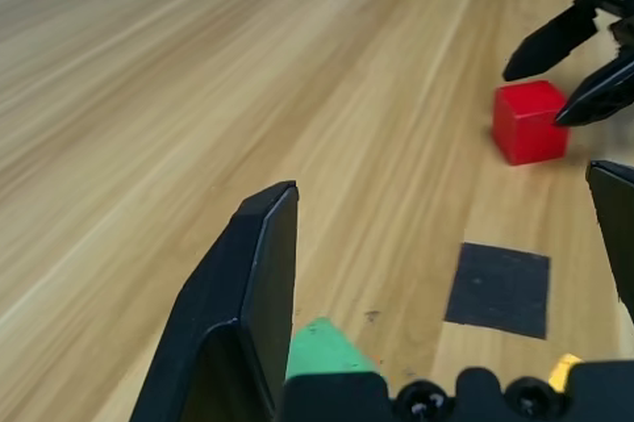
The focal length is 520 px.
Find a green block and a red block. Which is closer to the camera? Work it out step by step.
Green block: pixel (320, 349), depth ≈ 20.0 cm
Red block: pixel (525, 132), depth ≈ 33.4 cm
Comparison: 20.0 < 33.4
Answer: green block
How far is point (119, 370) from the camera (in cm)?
24.2
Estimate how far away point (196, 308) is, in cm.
7.9
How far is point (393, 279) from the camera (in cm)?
27.8
